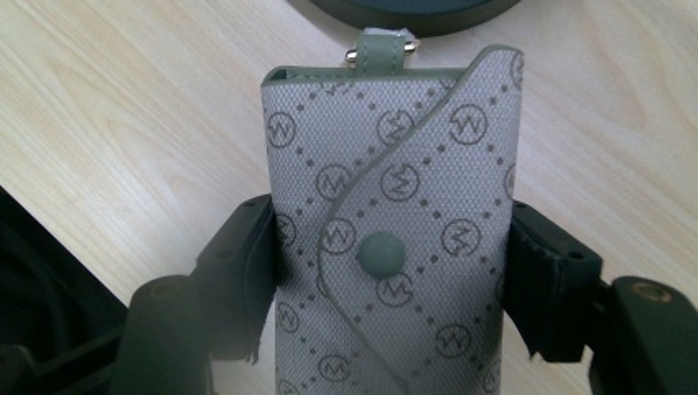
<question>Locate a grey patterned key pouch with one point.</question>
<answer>x=412, y=165</answer>
